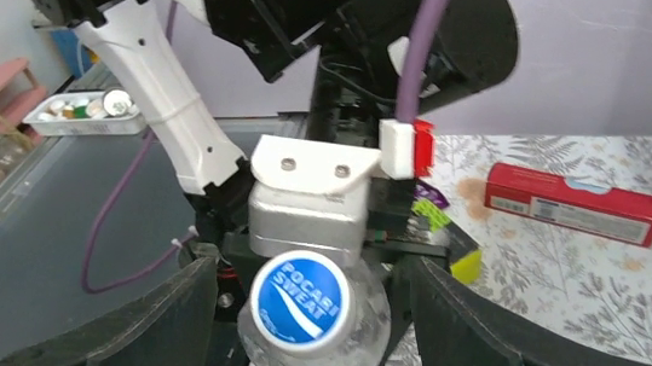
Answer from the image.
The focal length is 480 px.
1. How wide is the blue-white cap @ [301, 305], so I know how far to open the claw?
2.8 cm
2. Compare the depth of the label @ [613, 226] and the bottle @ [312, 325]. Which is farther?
The label
